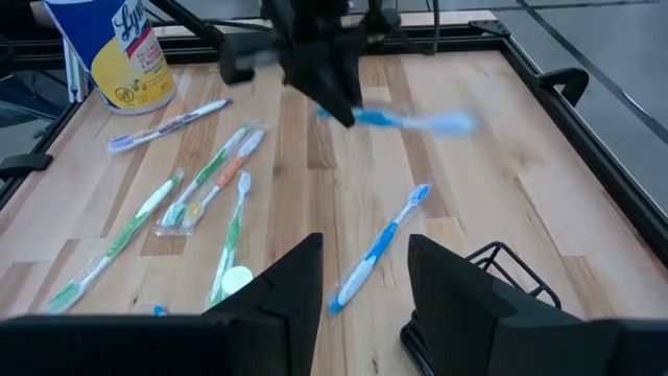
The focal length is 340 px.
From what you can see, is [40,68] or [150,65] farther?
[40,68]

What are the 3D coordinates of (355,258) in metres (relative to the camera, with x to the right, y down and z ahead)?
(0.022, 0.072, 0.349)

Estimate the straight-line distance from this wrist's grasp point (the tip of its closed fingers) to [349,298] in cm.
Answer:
22.4

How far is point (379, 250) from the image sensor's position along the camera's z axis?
34.7cm

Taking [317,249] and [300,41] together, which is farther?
[300,41]

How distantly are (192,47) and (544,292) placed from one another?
2.166ft

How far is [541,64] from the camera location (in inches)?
89.16

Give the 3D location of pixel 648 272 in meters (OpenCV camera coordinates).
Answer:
(0.312, 0.082, 0.333)

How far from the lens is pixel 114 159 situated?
45.1cm

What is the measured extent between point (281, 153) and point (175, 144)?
5.91 inches

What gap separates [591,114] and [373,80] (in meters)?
1.954

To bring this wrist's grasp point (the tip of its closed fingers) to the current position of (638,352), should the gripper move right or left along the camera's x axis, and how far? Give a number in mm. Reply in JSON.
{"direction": "right", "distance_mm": 21}

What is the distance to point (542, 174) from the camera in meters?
0.421

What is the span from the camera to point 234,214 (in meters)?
0.387

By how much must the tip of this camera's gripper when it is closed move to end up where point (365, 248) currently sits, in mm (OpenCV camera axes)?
(23, 44, 247)

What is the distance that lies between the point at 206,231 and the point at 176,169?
113mm

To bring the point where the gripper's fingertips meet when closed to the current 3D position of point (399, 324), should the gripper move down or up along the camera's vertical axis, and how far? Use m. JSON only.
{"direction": "down", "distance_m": 0.103}

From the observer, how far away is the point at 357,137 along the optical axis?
47.3 centimetres

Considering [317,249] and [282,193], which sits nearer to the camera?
[317,249]

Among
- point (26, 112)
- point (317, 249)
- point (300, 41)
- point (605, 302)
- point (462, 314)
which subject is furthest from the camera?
point (26, 112)

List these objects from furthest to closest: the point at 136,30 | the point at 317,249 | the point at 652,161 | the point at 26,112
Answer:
the point at 652,161 → the point at 26,112 → the point at 136,30 → the point at 317,249

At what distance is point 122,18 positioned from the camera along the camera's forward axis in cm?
42.8

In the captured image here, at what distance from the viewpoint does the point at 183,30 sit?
668 mm

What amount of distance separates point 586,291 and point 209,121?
1.649 feet

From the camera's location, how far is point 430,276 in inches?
3.31

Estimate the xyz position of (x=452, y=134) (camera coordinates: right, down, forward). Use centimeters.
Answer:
(16.6, -7.6, 47.5)

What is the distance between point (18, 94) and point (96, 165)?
1.025 metres
